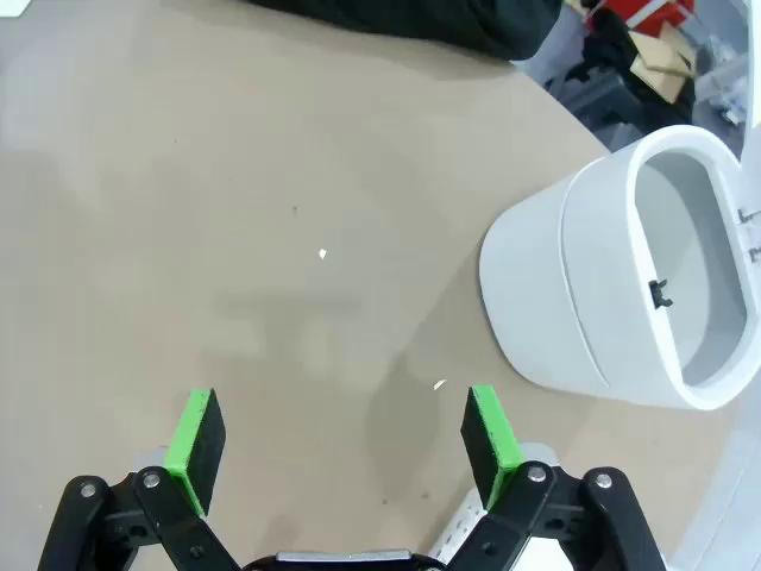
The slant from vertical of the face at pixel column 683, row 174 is 0°.
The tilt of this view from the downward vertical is 15°.
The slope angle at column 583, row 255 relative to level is 86°.
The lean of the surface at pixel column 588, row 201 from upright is 4°.
